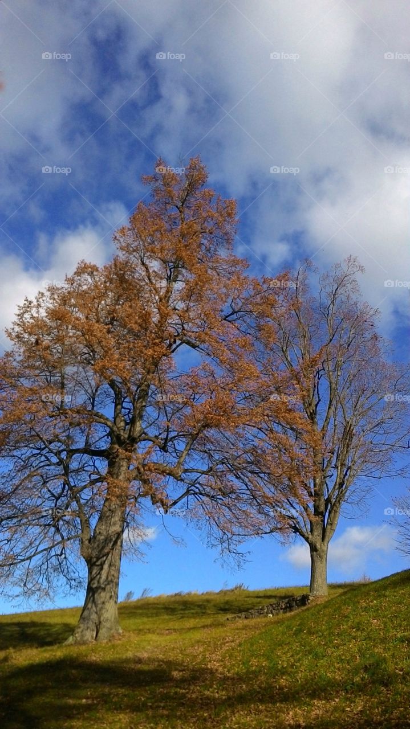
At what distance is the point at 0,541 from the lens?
784 inches

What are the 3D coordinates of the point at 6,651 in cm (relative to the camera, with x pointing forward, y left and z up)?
(2138, 759, -1099)

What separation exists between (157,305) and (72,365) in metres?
4.04

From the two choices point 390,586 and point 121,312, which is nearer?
point 390,586

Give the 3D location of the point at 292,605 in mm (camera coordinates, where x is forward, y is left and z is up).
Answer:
(24266, -3790, -10491)

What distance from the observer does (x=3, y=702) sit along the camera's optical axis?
14.1m

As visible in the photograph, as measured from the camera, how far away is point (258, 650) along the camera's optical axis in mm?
16297

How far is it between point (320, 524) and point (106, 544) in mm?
10194

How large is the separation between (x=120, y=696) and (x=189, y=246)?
16325 mm

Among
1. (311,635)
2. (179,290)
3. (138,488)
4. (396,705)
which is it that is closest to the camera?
(396,705)

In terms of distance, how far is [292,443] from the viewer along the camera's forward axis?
71.6ft

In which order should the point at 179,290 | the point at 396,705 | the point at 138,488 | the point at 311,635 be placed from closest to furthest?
the point at 396,705, the point at 311,635, the point at 138,488, the point at 179,290

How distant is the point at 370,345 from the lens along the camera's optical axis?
93.7 feet

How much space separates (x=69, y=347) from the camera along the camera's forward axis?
2088 centimetres

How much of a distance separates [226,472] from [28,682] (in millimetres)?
9132

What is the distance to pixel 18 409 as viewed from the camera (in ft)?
62.6

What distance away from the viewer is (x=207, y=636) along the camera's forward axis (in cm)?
2041

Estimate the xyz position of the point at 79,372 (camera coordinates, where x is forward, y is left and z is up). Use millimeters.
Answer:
(21781, 4892, -322)

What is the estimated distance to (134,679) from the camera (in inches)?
603

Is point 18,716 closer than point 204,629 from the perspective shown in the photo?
Yes

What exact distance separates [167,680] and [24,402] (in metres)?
9.97

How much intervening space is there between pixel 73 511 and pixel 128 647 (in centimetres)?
489

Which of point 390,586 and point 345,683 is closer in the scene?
point 345,683
